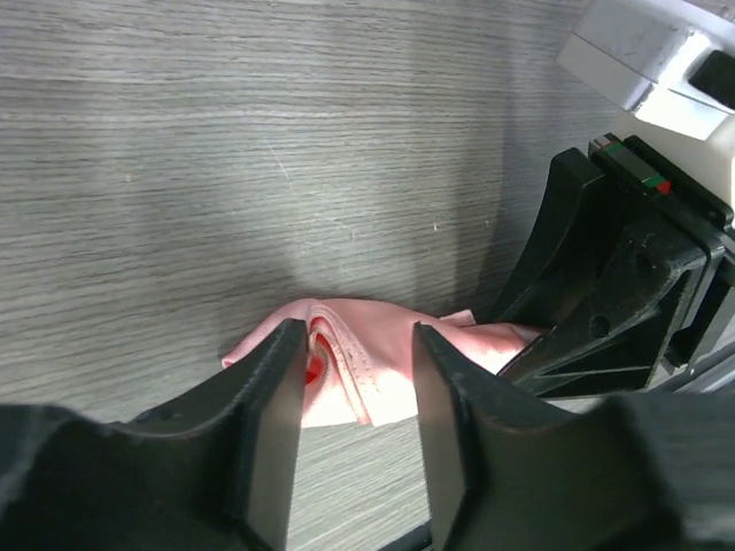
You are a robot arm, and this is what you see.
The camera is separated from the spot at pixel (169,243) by 15.0 cm.
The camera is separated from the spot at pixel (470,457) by 6.8 cm.
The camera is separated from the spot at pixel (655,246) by 14.4 cm.
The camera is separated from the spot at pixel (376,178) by 18.8 cm.
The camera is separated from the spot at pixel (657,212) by 15.3 cm.
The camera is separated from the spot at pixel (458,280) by 22.8 cm.
